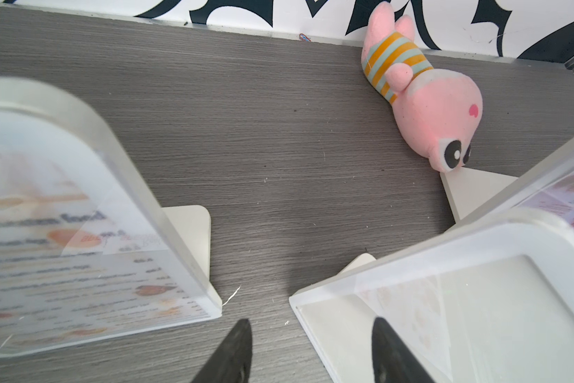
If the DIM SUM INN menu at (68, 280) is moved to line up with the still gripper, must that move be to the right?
yep
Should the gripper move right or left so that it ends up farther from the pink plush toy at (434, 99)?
left
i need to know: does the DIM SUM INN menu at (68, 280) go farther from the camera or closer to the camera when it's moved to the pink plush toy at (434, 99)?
farther
